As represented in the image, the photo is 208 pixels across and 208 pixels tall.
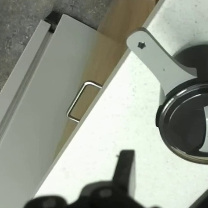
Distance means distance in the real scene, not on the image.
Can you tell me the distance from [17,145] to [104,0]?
2.404ft

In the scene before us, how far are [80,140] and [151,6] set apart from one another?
22.0cm

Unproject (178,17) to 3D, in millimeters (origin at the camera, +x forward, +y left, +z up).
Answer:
(342, -80, 93)

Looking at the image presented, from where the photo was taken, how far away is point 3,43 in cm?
151.7

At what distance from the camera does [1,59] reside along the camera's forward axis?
1580 mm

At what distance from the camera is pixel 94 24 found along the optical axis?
54.81 inches

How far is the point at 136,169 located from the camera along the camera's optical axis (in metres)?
0.530

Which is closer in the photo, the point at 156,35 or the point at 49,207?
the point at 49,207

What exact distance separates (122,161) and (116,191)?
27mm

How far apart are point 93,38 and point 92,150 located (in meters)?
0.884

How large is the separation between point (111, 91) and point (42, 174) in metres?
0.461

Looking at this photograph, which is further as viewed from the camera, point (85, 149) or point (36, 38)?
point (36, 38)

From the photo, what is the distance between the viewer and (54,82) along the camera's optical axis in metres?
1.051

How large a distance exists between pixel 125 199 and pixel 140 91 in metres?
0.311

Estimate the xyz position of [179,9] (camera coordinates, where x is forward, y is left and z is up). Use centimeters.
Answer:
(33.6, -8.0, 9.9)

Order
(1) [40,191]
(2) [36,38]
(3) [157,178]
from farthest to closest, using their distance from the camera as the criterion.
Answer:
(2) [36,38]
(1) [40,191]
(3) [157,178]

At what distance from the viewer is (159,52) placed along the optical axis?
0.288 meters

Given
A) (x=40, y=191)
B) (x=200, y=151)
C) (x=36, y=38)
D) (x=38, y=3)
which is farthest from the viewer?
(x=38, y=3)

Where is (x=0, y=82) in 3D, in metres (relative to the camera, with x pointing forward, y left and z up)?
(1.668, 0.486, 0.102)

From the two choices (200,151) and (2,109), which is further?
(2,109)

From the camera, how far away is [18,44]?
151.3 cm

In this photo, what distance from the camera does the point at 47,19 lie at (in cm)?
129.5

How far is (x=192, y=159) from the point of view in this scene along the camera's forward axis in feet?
1.204
